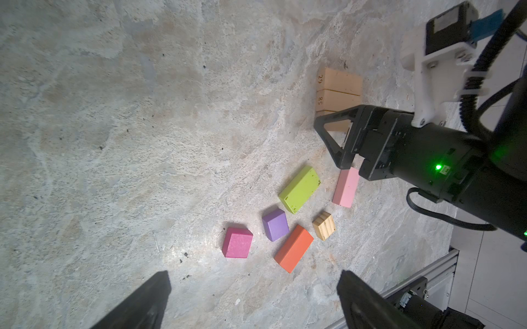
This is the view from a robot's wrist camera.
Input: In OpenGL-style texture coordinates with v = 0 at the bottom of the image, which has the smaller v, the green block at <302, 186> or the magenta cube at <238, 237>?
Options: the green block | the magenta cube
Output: the magenta cube
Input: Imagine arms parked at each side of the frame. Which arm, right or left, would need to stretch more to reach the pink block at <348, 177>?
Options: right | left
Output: left
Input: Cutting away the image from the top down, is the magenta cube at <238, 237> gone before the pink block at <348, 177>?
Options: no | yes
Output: no
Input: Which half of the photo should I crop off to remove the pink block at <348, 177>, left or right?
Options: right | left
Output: right
